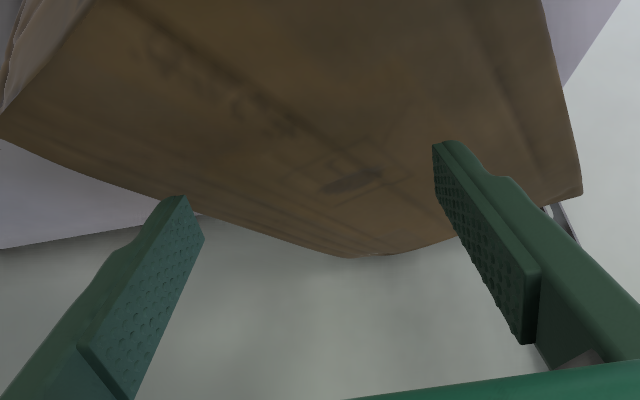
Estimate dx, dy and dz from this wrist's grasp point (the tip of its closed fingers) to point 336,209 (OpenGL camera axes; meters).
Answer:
(0.013, -0.008, -0.075)

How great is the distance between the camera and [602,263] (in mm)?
336

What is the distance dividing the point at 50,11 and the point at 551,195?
27.2 cm

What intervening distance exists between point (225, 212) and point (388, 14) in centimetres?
13.4

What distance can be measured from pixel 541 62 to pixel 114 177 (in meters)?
0.172

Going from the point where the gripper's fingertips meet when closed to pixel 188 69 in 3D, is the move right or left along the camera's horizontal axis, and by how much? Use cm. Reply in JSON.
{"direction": "left", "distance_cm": 3.7}

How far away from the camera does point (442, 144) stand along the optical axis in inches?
5.19

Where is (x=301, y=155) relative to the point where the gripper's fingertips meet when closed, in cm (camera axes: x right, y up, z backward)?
(-0.5, 1.7, -2.0)

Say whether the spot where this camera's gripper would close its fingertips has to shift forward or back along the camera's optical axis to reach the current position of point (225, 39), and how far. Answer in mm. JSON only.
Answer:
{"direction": "back", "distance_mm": 39}

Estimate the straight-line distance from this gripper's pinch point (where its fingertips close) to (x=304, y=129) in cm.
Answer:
2.6

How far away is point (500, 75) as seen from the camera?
0.138 metres

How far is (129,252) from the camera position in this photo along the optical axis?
0.368ft

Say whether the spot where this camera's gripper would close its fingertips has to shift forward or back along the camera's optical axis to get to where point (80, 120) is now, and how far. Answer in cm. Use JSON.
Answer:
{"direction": "back", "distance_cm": 1.8}

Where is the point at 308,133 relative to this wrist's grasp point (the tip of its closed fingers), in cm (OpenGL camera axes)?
(-0.1, 2.4, -0.7)

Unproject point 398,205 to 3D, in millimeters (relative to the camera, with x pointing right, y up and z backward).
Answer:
(48, -3, -229)

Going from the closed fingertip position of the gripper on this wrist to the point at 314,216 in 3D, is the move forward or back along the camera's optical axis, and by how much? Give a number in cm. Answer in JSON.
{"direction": "forward", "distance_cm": 7.9}

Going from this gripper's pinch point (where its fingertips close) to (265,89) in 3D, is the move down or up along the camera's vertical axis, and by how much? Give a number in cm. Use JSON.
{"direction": "up", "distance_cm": 3.4}

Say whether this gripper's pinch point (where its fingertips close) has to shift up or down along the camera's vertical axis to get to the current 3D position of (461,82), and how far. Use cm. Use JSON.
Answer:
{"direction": "up", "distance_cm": 3.9}

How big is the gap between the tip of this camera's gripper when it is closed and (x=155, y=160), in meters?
0.066

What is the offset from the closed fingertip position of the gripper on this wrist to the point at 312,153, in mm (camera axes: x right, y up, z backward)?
(0, 18, -20)
